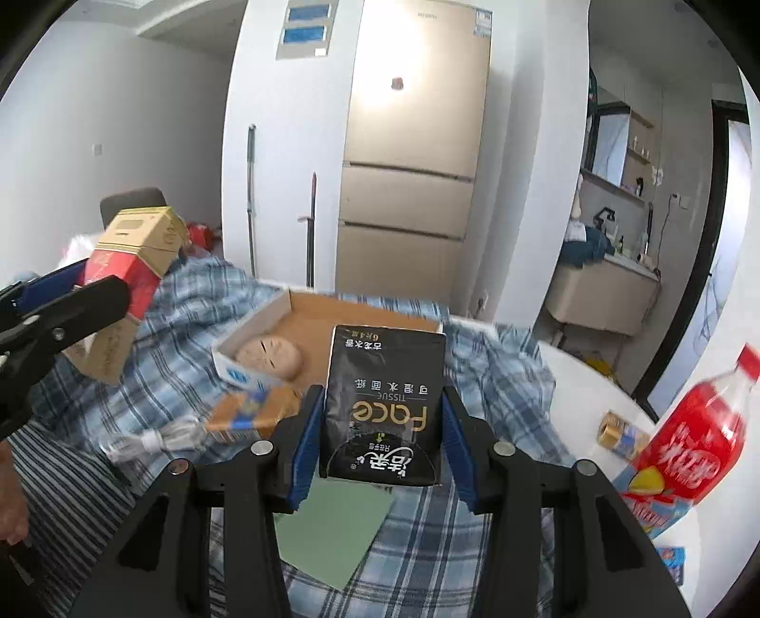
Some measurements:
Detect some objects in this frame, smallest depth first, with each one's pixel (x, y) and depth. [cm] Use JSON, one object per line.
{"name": "green paper sheet", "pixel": [332, 531], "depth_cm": 17.6}
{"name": "round beige object", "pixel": [274, 355], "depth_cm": 33.3}
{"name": "cardboard box", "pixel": [308, 320], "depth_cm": 43.9}
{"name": "beige refrigerator", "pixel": [418, 93], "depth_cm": 86.0}

